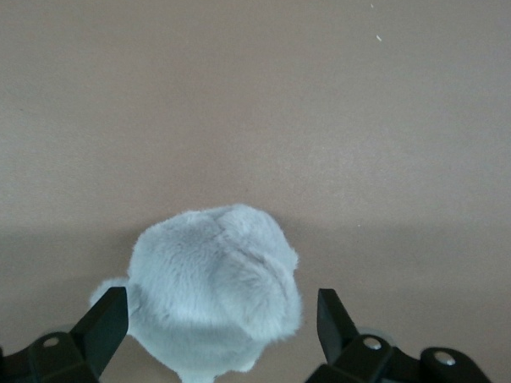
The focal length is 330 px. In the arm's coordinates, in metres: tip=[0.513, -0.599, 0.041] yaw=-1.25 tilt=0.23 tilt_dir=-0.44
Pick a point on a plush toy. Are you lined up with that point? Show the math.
Plush toy: at (212, 293)
Where the gripper would land: (222, 307)
Error right in the picture ≈ -0.007 m
Error up in the picture ≈ 0.015 m
Picture right, in the arm's axes = (cos(yaw), sin(yaw)) = (cos(-1.25), sin(-1.25)) = (0.315, -0.949)
Picture up, in the arm's axes = (-sin(yaw), cos(yaw)) = (0.949, 0.315)
Move = error right × picture right + error up × picture up = -0.007 × (0.315, -0.949) + 0.015 × (0.949, 0.315) = (0.012, 0.011) m
Target = tip + move = (0.513, -0.599) + (0.012, 0.011) = (0.525, -0.588) m
Distance to move = √(0.012² + 0.011²) = 0.016 m
Lined up (within 0.02 m)? 0.016 < 0.02, so yes
